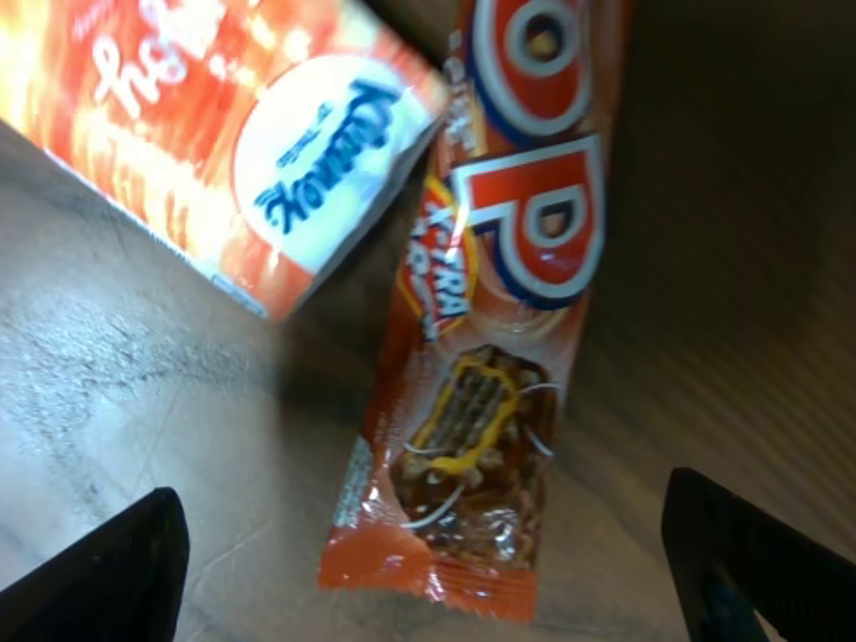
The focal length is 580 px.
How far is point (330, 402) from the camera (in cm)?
13.5
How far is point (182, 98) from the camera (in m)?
0.10
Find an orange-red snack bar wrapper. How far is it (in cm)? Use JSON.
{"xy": [436, 535], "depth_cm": 12.0}
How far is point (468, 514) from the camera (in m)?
0.12
